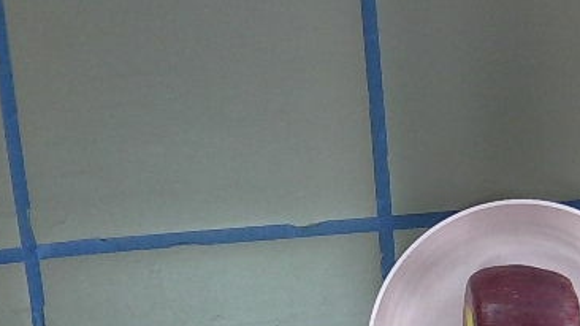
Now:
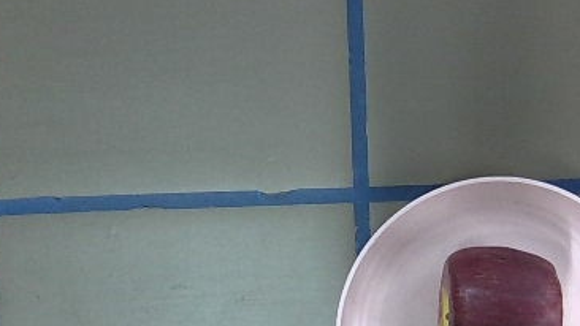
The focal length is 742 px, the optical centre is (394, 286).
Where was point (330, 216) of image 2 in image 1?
[357, 244]
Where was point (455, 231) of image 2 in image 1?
[476, 253]
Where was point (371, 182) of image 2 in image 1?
[394, 211]
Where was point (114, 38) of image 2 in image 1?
[153, 90]
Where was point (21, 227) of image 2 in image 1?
[70, 267]
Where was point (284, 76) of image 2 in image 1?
[309, 117]
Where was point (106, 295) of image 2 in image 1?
out of view
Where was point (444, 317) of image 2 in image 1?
out of view
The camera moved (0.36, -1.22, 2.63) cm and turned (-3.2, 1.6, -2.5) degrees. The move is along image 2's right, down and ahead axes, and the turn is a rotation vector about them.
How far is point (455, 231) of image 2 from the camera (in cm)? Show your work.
In image 1: (476, 253)
Lens distortion: small
Without the rotation = (476, 253) rotated by (3.2, -1.6, 2.5) degrees = (458, 215)
Disparity in y = 215 - 231 = -16 px
Pixels from centre = 215 - 286 = -71 px
Depth = (focal length · move down - pixels from centre · move ahead) / disparity = (742 · (-1.22) - (-71) · 2.63) / (-16) = (-905.24 - (-186.73)) / (-16) = -718.51 / (-16) = 44.9 cm
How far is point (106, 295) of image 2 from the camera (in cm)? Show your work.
In image 1: out of view, so can't triangulate
Depth by eye ≈ 47.0 cm
